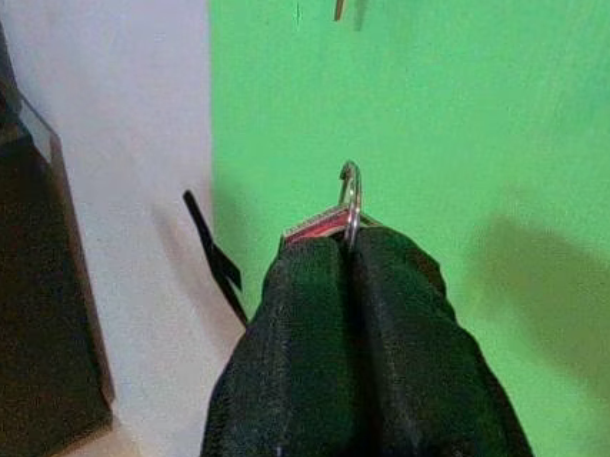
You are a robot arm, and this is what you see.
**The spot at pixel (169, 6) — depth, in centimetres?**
32.2 cm, roughly.

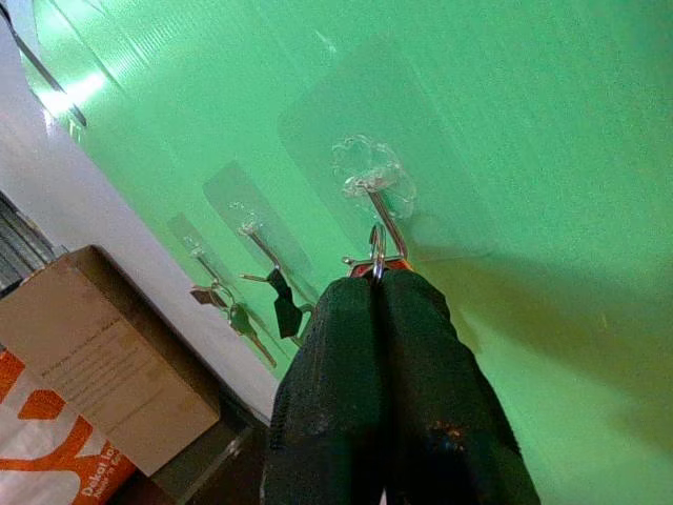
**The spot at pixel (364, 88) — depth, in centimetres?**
9.4 cm, roughly.

